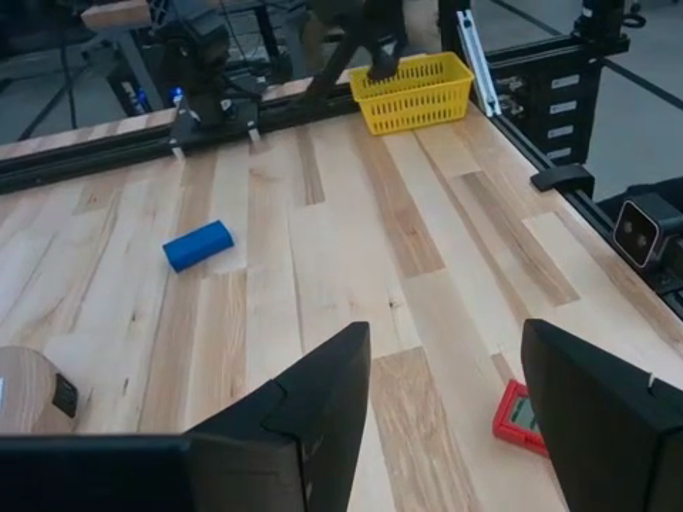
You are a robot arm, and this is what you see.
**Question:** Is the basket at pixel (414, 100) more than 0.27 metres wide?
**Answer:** no

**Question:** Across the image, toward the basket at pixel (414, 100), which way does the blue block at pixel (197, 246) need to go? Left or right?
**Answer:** right

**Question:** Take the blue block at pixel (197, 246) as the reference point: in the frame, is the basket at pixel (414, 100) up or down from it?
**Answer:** up

